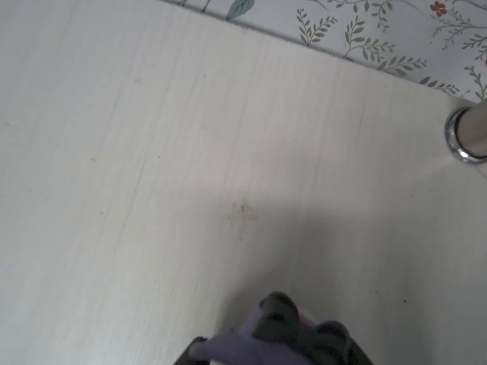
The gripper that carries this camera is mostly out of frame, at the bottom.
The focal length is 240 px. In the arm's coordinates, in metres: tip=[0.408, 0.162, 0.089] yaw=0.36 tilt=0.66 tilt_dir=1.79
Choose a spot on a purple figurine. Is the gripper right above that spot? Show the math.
Purple figurine: pixel (285, 356)
Spot straight below the gripper: (271, 350)
Error right in the image ≈ 0.002 m
Error up in the image ≈ 0.007 m (as if seen from straight overhead; perspective puts the point's pixel below the landing spot)
Image right, in the arm's axes = (cos(yaw), sin(yaw)) = (cos(0.36), sin(0.36)) = (0.936, 0.352)
Image up, in the arm's axes = (-sin(yaw), cos(yaw)) = (-0.352, 0.936)
Move = error right × image right + error up × image up = 0.002 × (0.936, 0.352) + 0.007 × (-0.352, 0.936) = (-0.001, 0.007) m
New position = tip + move = (0.408, 0.162) + (-0.001, 0.007) = (0.407, 0.169) m
Length of the move = √((-0.001)² + 0.007²) = 0.007 m
Lined up (within 0.02 m)? 0.007 < 0.02, so yes
